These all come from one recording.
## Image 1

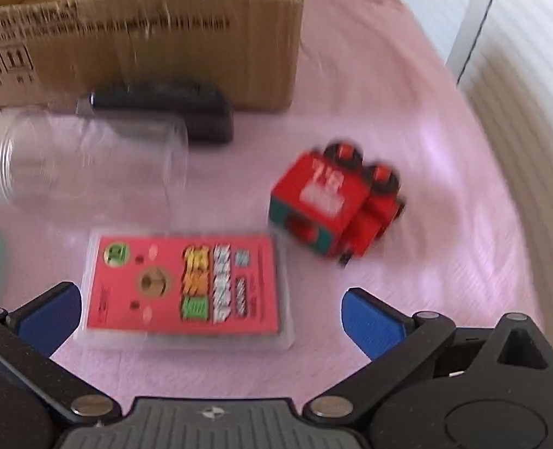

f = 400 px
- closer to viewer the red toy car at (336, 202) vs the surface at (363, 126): the red toy car at (336, 202)
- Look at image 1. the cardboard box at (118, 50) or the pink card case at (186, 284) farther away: the cardboard box
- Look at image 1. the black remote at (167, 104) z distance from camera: 6.8 inches
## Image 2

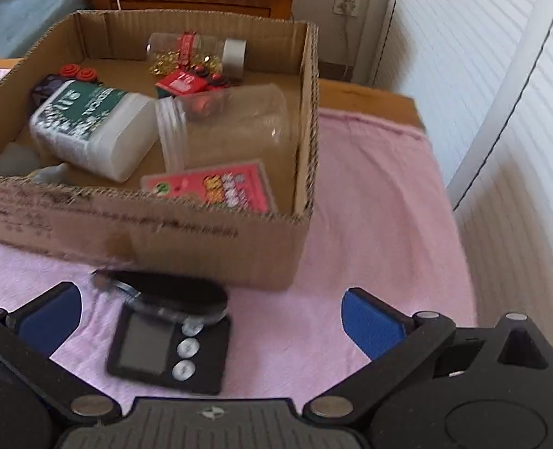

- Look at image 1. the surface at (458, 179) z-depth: 8.8 inches
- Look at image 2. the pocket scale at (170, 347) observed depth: 8.9 inches
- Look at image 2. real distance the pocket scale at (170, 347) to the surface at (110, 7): 34.5 inches
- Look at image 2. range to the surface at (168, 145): 10.2 inches
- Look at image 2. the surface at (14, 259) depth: 9.8 inches
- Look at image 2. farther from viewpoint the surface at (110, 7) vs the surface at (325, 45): the surface at (325, 45)
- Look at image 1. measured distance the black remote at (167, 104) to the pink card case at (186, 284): 3.2 inches
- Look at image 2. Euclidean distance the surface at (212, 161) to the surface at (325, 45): 46.5 inches
